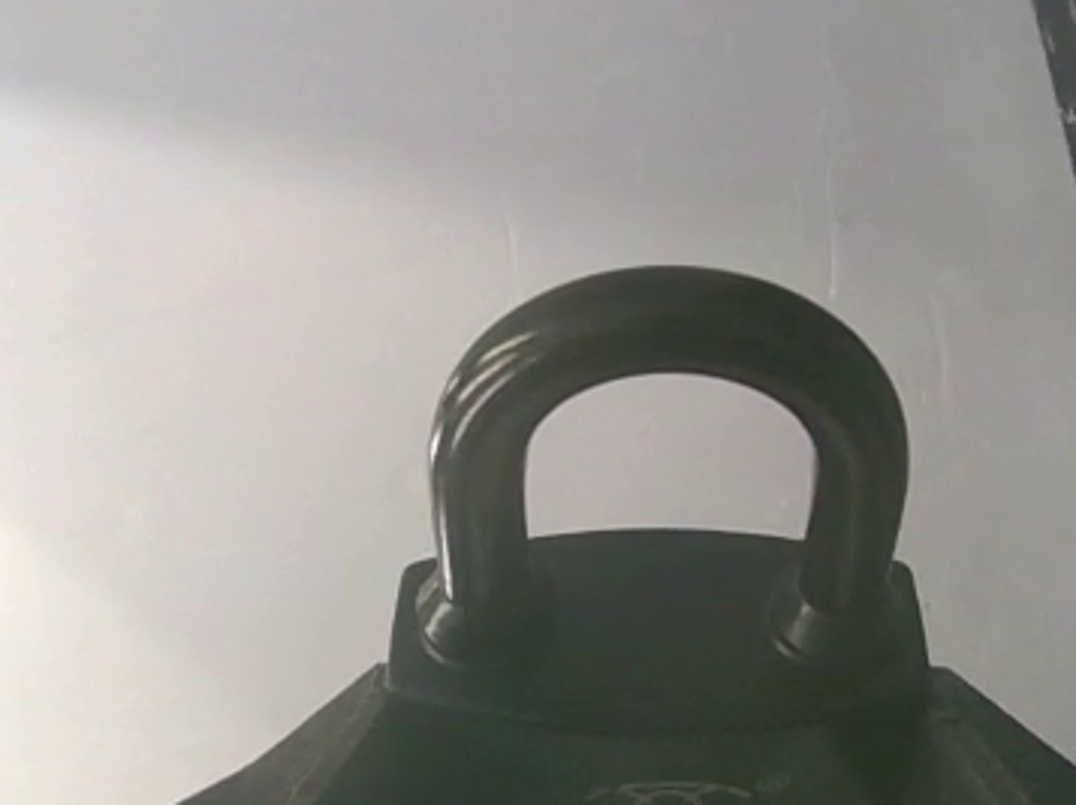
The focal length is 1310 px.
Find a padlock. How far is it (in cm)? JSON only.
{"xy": [658, 685], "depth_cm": 12.8}
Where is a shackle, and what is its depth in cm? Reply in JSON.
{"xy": [658, 318], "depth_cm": 11.3}
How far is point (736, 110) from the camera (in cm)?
77.8
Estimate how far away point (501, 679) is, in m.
0.13
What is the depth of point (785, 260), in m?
0.78
